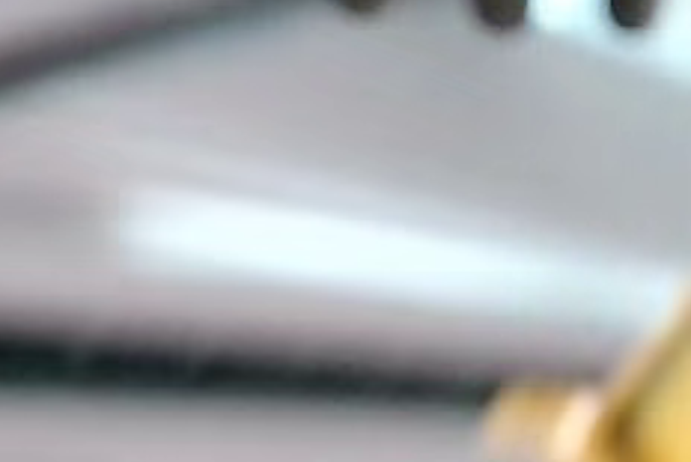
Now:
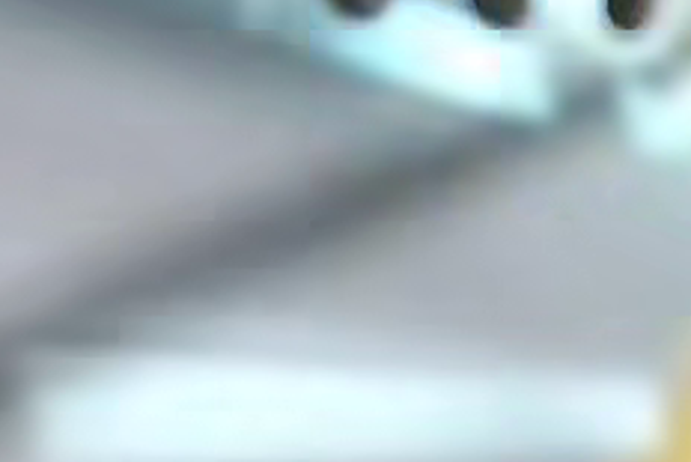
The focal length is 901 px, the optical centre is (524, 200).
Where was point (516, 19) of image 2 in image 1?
on the gripper
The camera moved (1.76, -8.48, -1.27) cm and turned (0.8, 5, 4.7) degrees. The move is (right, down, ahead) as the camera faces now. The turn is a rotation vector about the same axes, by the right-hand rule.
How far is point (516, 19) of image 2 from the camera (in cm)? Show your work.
Same point in image 1: it moves with the camera, so can't triangulate
Depth: about 18.3 cm
